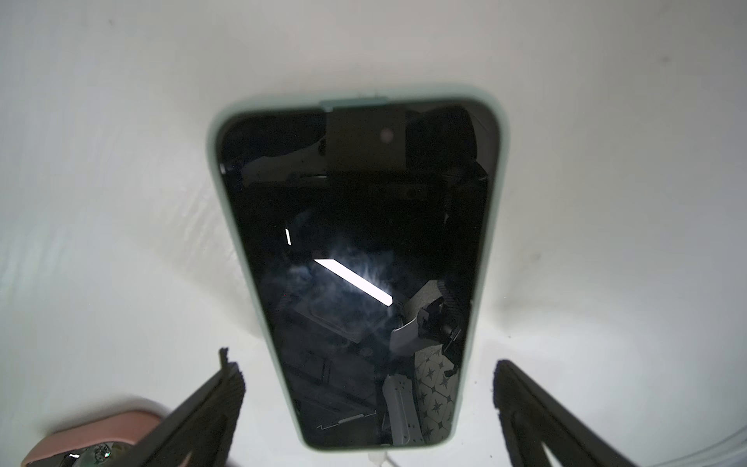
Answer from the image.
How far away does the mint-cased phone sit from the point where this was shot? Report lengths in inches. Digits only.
3.4
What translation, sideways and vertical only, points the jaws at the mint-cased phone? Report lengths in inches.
0.2 to the left, 1.5 up
